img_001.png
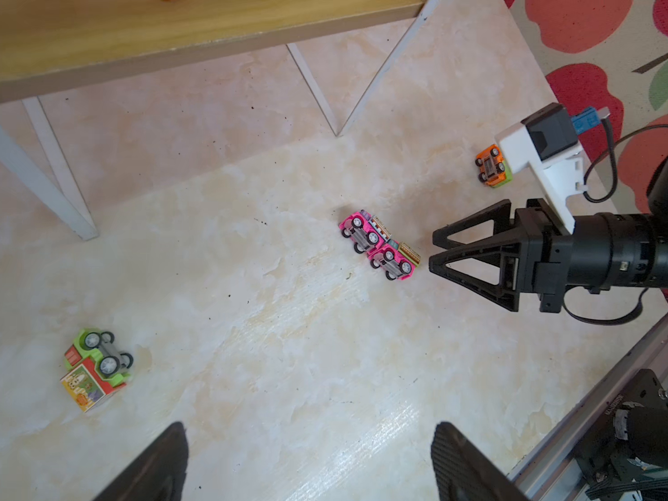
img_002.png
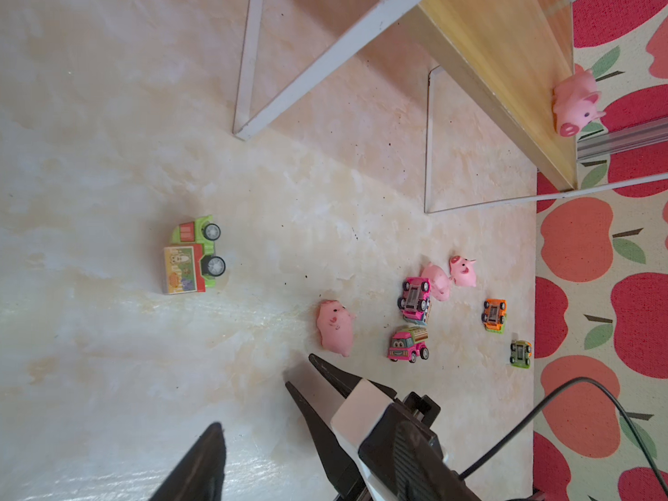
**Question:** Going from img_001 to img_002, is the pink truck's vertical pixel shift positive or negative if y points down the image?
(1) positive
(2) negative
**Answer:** (1) positive

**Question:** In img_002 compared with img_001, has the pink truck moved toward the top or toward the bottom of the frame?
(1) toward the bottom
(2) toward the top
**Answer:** (1) toward the bottom

